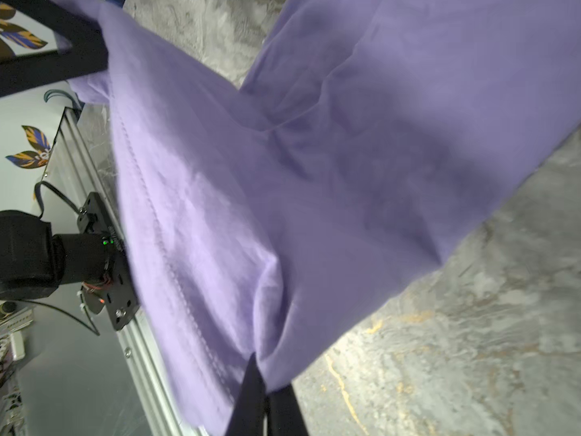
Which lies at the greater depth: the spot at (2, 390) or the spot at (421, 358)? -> the spot at (2, 390)
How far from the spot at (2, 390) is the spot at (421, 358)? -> roughly 0.861 meters
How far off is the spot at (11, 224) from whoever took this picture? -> roughly 0.283 meters
